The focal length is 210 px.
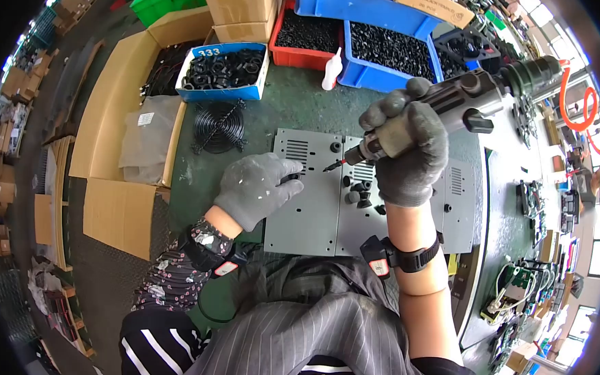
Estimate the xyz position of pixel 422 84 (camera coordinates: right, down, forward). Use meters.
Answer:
(0.112, -0.096, 0.152)

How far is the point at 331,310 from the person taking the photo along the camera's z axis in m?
0.207

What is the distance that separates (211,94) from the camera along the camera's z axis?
12.56 inches

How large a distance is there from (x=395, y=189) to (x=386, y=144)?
0.048 metres

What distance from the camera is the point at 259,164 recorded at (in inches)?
10.35

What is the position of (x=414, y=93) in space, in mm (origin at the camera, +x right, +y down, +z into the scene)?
(103, -87, 156)

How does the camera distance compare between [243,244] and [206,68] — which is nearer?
[206,68]

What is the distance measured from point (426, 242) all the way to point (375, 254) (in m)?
0.070

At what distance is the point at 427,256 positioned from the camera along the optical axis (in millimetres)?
223

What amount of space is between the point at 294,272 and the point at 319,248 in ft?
0.337

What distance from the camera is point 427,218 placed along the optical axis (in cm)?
21.3

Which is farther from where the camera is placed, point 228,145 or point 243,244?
point 243,244

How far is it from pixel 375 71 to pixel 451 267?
523 mm

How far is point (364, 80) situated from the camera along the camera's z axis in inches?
13.64

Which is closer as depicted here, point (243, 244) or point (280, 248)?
point (280, 248)

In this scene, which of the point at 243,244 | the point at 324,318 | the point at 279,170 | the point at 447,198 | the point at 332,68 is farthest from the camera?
the point at 243,244

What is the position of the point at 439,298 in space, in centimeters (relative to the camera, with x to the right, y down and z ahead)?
(21.1, 16.3, 23.0)

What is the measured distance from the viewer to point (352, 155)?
231 mm

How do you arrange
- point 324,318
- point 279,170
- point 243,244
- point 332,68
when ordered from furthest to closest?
point 243,244 → point 332,68 → point 279,170 → point 324,318

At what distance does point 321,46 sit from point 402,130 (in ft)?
0.919

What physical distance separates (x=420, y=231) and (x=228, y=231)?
0.236 meters

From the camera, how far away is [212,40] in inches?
14.78

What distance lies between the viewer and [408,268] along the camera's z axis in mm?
234
